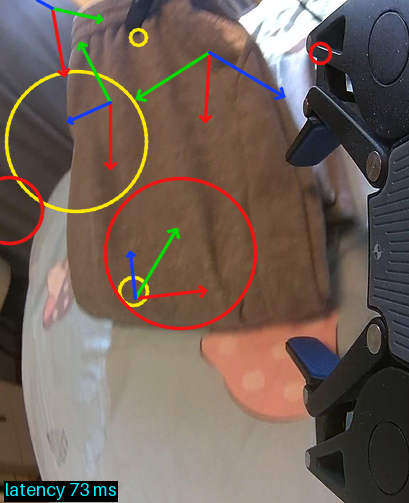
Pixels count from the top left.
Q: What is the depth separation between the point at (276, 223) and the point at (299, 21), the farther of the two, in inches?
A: 8.7 inches
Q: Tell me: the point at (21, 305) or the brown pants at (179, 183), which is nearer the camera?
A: the brown pants at (179, 183)
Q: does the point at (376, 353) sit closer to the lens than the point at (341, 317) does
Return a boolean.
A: true
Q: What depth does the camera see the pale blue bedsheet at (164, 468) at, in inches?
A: 7.6 inches
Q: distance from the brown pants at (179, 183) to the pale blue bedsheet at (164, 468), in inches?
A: 8.9 inches
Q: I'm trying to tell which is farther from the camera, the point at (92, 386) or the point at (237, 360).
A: the point at (92, 386)
